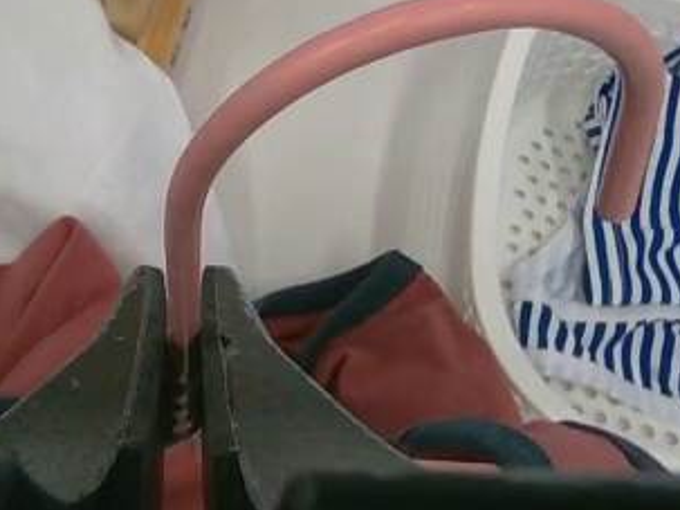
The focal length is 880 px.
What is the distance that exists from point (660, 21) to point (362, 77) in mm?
156

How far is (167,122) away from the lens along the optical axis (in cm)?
39.8

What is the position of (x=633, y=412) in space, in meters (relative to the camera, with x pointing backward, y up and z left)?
(-0.462, -0.075, -0.141)

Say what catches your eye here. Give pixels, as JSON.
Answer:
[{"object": "hanger", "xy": [411, 12]}]

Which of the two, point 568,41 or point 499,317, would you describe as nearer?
point 499,317

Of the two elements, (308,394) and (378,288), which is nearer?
(308,394)

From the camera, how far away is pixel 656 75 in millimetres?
134

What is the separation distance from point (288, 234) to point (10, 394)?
0.577 ft

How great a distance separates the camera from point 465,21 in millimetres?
107

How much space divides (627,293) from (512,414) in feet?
0.451

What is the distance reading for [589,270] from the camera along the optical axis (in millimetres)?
465

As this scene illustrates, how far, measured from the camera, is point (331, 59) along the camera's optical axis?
0.345 feet

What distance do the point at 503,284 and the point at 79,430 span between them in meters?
0.402

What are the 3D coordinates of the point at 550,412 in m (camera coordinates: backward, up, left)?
(-0.362, -0.060, -0.080)

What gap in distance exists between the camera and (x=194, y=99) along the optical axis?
471 millimetres

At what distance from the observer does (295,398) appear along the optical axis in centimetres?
9.2

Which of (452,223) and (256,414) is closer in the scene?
(256,414)

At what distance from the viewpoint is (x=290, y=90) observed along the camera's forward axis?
107 mm
